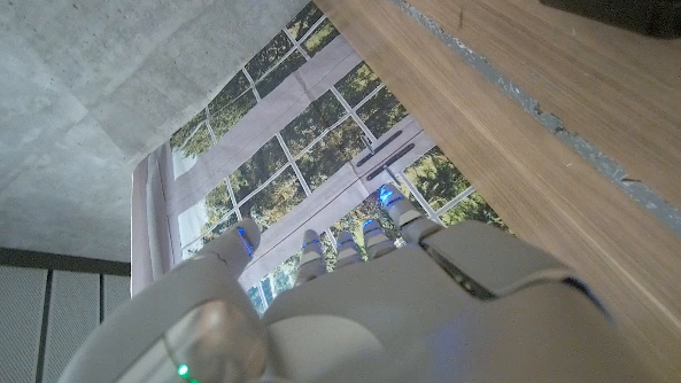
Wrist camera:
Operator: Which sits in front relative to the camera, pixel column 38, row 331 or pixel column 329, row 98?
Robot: pixel column 329, row 98
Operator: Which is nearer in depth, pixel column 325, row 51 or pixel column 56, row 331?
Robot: pixel column 325, row 51
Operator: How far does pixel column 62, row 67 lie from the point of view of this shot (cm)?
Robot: approx. 75.3 cm
